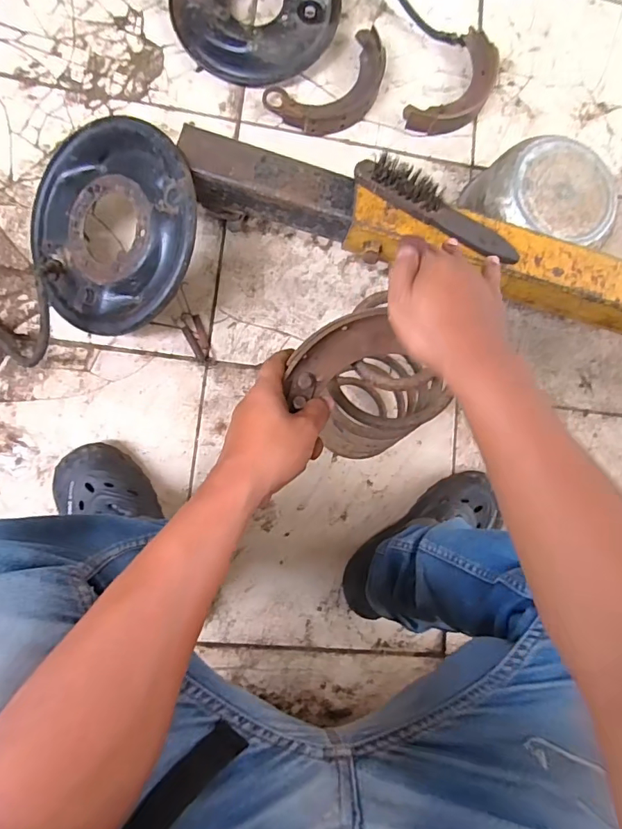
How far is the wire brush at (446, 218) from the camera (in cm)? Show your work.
Edge pixels: (355, 165), (519, 255)
True size parallel to the image plane ≈ 23.2 cm
Size in the image = sqrt((519 - 355)^2 + (255 - 165)^2) = 187 px
Focal length ≈ 480 px
Distance = focal length * true size / size in the image = 480 * 23.2 / 187 = 59.6 cm
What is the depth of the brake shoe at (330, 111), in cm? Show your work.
Edge pixels: (265, 108), (379, 37)
True size parallel to the image plane ≈ 22.5 cm
Size in the image = sqrt((379 - 265)^2 + (108 - 37)^2) = 134 px
Distance = focal length * true size / size in the image = 480 * 22.5 / 134 = 80.6 cm
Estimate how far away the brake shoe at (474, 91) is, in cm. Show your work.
Edge pixels: (485, 33), (407, 129)
True size parallel to the image plane ≈ 21.5 cm
Size in the image = sqrt((485 - 407)^2 + (129 - 33)^2) = 124 px
Distance = focal length * true size / size in the image = 480 * 21.5 / 124 = 83.2 cm
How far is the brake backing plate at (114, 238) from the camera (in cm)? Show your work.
Edge pixels: (112, 116), (112, 336)
True size parallel to the image plane ≈ 29.6 cm
Size in the image = 336 - 116 = 220 px
Distance = focal length * true size / size in the image = 480 * 29.6 / 220 = 64.6 cm
